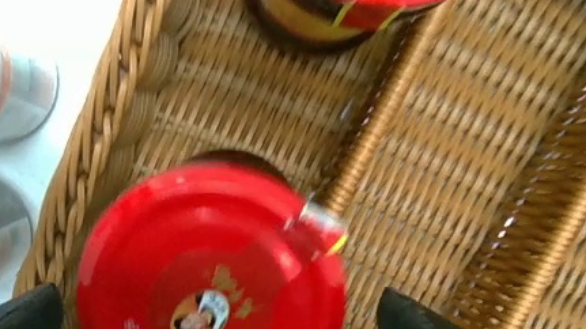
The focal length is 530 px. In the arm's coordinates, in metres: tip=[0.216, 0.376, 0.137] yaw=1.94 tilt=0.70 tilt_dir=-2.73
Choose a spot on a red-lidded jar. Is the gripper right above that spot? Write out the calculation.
Red-lidded jar: at (211, 299)
Going straight down, the gripper lands at: (218, 299)
Offset right in the image ≈ 0.001 m
Offset up in the image ≈ 0.007 m
Image right, in the arm's axes = (cos(yaw), sin(yaw)) = (cos(1.94), sin(1.94)) = (-0.361, 0.933)
Image up, in the arm's axes = (-sin(yaw), cos(yaw)) = (-0.933, -0.361)
Move = offset right × image right + offset up × image up = 0.001 × (-0.361, 0.933) + 0.007 × (-0.933, -0.361) = (-0.007, -0.002) m
Target = tip + move = (0.216, 0.376) + (-0.007, -0.002) = (0.209, 0.374) m
Distance to move = √((-0.007)² + (-0.002)²) = 0.007 m
Lined up (within 0.02 m)? 0.007 < 0.02, so yes
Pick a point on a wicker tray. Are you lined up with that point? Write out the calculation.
Wicker tray: at (502, 185)
Going straight down, the gripper lands at: (218, 299)
Offset right in the image ≈ 0.127 m
Offset up in the image ≈ 0.024 m
Image right, in the arm's axes = (cos(yaw), sin(yaw)) = (cos(1.94), sin(1.94)) = (-0.361, 0.933)
Image up, in the arm's axes = (-sin(yaw), cos(yaw)) = (-0.933, -0.361)
Move = offset right × image right + offset up × image up = 0.127 × (-0.361, 0.933) + 0.024 × (-0.933, -0.361) = (-0.068, 0.110) m
Target = tip + move = (0.216, 0.376) + (-0.068, 0.110) = (0.148, 0.486) m
Distance to move = √((-0.068)² + 0.110²) = 0.129 m
Lined up (within 0.02 m)? 0.129 ≥ 0.02, so no
